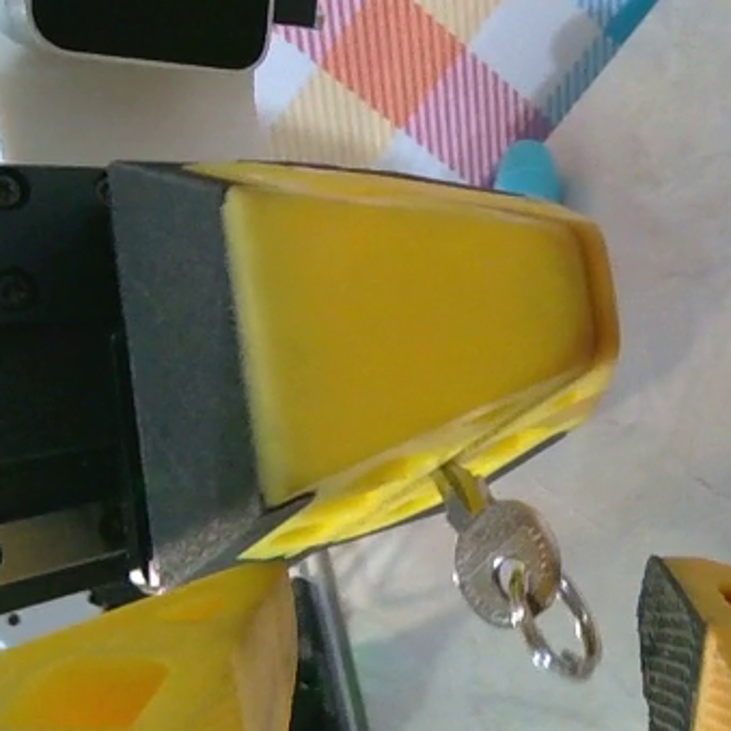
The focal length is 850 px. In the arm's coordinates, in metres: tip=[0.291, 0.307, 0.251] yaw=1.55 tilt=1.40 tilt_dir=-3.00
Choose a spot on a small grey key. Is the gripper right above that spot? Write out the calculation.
Small grey key: at (499, 557)
Where the gripper would land: (492, 619)
Error right in the image: about 0.003 m
Error up in the image: about 0.006 m
Image right, in the arm's axes = (cos(yaw), sin(yaw)) = (cos(1.55), sin(1.55)) = (0.021, 1.000)
Image up, in the arm's axes = (-sin(yaw), cos(yaw)) = (-1.000, 0.021)
Move = error right * image right + error up * image up = 0.003 * (0.021, 1.000) + 0.006 * (-1.000, 0.021) = (-0.006, 0.003) m
New position = tip + move = (0.291, 0.307) + (-0.006, 0.003) = (0.285, 0.310) m
Distance to move = sqrt((-0.006)^2 + 0.003^2) = 0.007 m
Lined up (within 0.02 m)? 0.007 < 0.02, so yes
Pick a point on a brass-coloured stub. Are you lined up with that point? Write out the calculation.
Brass-coloured stub: at (466, 490)
Where the gripper would land: (492, 619)
Error right in the image: about 0.001 m
Error up in the image: about 0.014 m
Image right, in the arm's axes = (cos(yaw), sin(yaw)) = (cos(1.55), sin(1.55)) = (0.021, 1.000)
Image up, in the arm's axes = (-sin(yaw), cos(yaw)) = (-1.000, 0.021)
Move = error right * image right + error up * image up = 0.001 * (0.021, 1.000) + 0.014 * (-1.000, 0.021) = (-0.014, 0.001) m
New position = tip + move = (0.291, 0.307) + (-0.014, 0.001) = (0.277, 0.308) m
Distance to move = sqrt((-0.014)^2 + 0.001^2) = 0.014 m
Lined up (within 0.02 m)? 0.014 < 0.02, so yes
